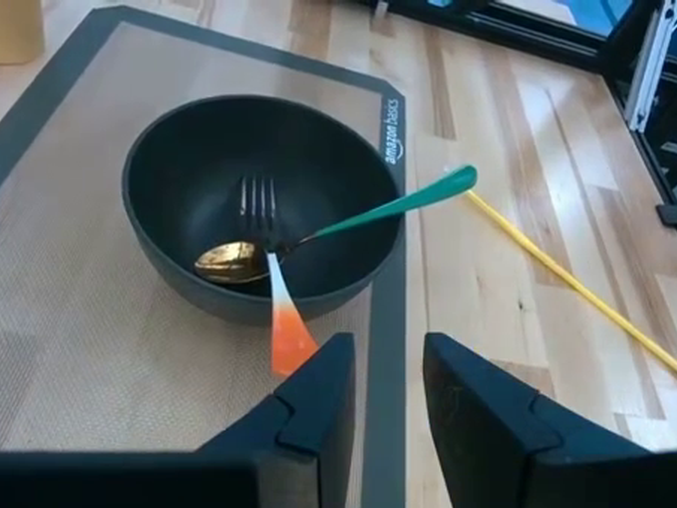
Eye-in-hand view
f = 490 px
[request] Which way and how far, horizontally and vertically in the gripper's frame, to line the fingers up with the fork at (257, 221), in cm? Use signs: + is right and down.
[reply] [-7.0, 2.0]
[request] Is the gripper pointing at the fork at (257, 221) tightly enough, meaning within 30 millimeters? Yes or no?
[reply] No
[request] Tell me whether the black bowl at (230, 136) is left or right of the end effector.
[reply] left
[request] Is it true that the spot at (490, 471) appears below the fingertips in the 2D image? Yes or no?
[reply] Yes
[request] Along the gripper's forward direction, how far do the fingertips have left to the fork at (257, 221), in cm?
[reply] 21.0
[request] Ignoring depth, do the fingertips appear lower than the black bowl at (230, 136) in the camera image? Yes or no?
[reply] Yes
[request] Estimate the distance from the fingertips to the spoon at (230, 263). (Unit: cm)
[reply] 19.9
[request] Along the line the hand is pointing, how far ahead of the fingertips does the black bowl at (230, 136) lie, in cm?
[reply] 22.7
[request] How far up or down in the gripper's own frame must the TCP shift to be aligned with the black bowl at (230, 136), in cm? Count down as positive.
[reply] -3.2
